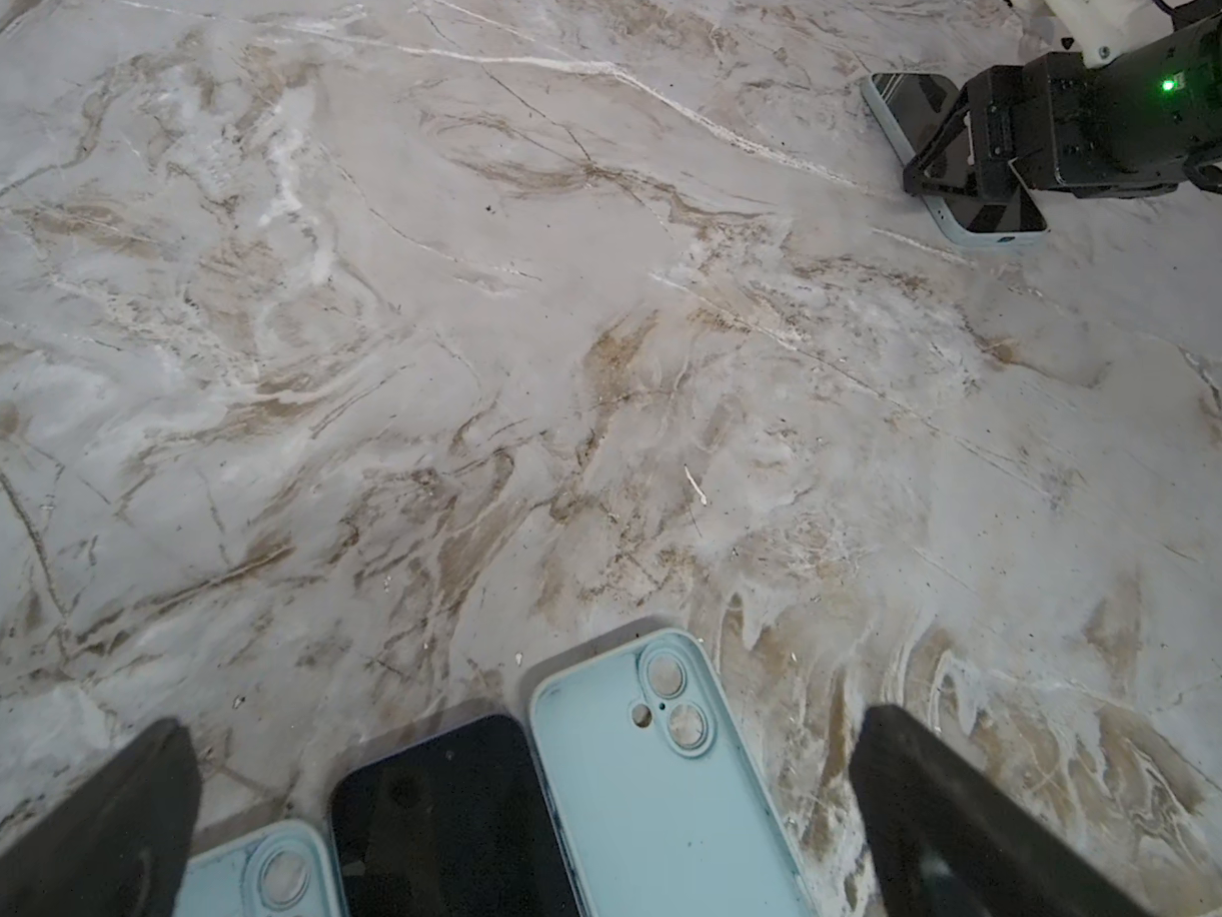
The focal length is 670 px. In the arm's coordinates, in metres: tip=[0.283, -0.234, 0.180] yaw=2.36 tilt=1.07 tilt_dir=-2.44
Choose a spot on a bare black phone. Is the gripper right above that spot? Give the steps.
Bare black phone: at (448, 833)
Going straight down, the gripper lands at: (435, 825)
Offset right in the image ≈ 0.005 m
Offset up in the image ≈ -0.002 m
Image right, in the arm's axes = (cos(yaw), sin(yaw)) = (cos(2.36), sin(2.36)) = (-0.710, 0.704)
Image up, in the arm's axes = (-sin(yaw), cos(yaw)) = (-0.704, -0.710)
Move = offset right · image right + offset up · image up = 0.005 · (-0.710, 0.704) + (-0.002) · (-0.704, -0.710) = (-0.002, 0.005) m
Goal = tip + move = (0.283, -0.234) + (-0.002, 0.005) = (0.281, -0.229) m
Length of the move = √((-0.002)² + 0.005²) = 0.005 m
Lined up (within 0.02 m)? 0.005 < 0.02, so yes
